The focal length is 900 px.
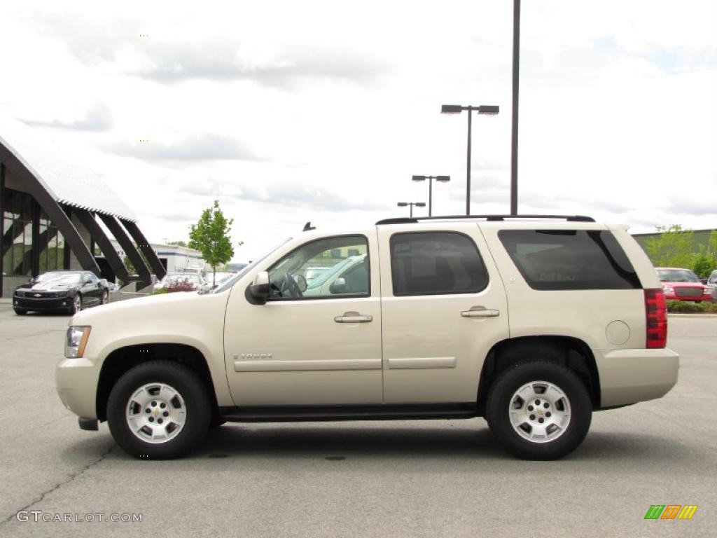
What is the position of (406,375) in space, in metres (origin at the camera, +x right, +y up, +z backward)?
(0.38, -0.85, -7.21)

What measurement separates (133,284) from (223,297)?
4427 cm

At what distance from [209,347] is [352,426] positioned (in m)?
2.39

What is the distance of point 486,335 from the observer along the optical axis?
7.25 meters

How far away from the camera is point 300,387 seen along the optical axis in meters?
7.21

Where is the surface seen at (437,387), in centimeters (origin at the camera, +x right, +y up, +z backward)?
(63, -95, -724)

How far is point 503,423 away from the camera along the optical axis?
7.20 metres

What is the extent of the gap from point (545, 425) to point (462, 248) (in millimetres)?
1587

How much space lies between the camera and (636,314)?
7.36 meters

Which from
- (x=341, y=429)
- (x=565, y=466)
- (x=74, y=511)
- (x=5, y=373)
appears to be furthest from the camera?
(x=5, y=373)

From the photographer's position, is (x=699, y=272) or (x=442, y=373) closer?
(x=442, y=373)

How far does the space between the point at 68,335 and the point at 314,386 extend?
210 cm

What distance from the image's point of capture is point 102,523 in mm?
5445

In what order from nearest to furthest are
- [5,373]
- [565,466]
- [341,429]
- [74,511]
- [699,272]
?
[74,511]
[565,466]
[341,429]
[5,373]
[699,272]

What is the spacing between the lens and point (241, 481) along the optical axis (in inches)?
258

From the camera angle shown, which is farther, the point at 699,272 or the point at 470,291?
the point at 699,272

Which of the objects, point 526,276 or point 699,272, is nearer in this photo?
point 526,276

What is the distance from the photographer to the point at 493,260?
7.45 meters

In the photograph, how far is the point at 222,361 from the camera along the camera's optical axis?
7203mm

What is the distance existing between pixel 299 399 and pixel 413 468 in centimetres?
105

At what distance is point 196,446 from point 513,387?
2.61m

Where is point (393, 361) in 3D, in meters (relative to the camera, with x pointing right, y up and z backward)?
(0.28, -0.74, -7.21)

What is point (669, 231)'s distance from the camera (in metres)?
78.6
